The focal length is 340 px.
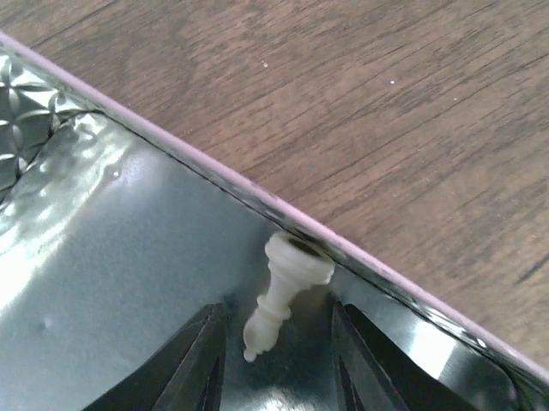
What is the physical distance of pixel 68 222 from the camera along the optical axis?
110 millimetres

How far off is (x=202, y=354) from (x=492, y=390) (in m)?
0.09

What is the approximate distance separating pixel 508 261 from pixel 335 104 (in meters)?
0.07

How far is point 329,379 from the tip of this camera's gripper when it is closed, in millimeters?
25

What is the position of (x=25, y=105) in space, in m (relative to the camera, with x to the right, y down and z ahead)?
(-0.074, -0.030, 0.099)

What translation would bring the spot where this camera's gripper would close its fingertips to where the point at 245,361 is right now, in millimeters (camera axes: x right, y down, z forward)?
(-10, 14, 7)

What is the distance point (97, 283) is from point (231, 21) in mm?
102

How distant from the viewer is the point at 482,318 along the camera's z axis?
0.10 meters

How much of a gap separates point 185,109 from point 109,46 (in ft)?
0.13

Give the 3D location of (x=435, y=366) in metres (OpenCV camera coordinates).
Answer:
(0.049, 0.049, 0.100)

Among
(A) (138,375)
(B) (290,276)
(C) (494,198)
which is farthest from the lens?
(C) (494,198)

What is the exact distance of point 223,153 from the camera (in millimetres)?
113

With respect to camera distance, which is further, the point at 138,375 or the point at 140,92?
the point at 140,92

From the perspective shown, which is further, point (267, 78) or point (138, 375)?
point (267, 78)

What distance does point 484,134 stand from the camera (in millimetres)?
111

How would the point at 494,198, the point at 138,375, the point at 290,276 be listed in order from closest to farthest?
1. the point at 138,375
2. the point at 290,276
3. the point at 494,198

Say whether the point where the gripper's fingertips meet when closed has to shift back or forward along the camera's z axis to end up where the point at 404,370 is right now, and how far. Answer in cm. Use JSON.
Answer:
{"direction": "back", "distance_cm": 3.8}

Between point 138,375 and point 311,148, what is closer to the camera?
point 138,375

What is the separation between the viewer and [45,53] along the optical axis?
122 mm

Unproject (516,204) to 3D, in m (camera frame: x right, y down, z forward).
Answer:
(0.079, 0.000, 0.108)

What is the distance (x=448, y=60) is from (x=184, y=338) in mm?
121

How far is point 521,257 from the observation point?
105mm

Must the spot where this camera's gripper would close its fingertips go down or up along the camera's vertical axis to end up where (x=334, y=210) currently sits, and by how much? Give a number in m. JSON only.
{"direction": "up", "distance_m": 0.033}

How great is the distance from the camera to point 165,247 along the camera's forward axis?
0.11 meters

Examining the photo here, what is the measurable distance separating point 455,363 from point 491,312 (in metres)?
0.02

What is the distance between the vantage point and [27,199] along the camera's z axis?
0.11 m

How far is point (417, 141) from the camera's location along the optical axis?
0.366 ft
